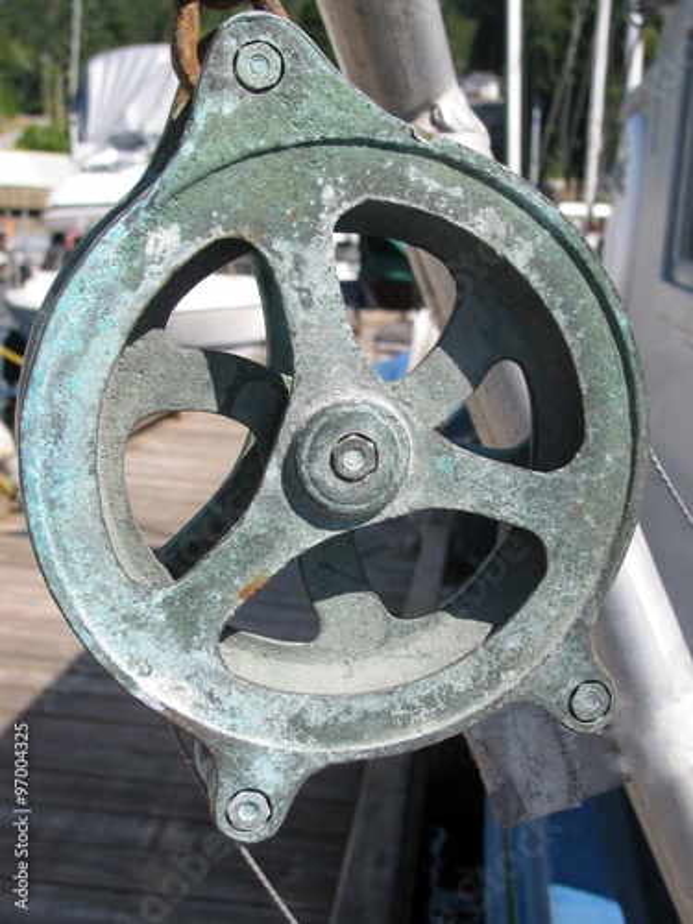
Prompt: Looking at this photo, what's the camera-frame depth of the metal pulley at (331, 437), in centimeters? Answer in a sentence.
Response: The estimated depth of the metal pulley at (331, 437) from the camera is 62 centimetres.

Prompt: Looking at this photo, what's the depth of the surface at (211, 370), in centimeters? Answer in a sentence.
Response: The estimated depth of the surface at (211, 370) from the camera is 69 centimetres.

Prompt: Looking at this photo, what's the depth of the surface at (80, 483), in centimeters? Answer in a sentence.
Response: The estimated depth of the surface at (80, 483) from the camera is 62 centimetres.

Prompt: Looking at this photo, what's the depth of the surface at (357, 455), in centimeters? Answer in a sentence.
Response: The estimated depth of the surface at (357, 455) from the camera is 62 centimetres.

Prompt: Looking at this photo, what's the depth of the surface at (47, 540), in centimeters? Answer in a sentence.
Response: The estimated depth of the surface at (47, 540) from the camera is 61 centimetres.

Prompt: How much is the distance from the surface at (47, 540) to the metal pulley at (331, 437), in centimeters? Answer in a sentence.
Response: Measured point to point, the surface at (47, 540) and the metal pulley at (331, 437) are 11 centimetres apart.

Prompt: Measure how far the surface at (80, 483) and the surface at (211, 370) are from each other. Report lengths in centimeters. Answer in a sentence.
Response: The surface at (211, 370) lies at a distance from the surface at (80, 483) of about 9 centimetres.

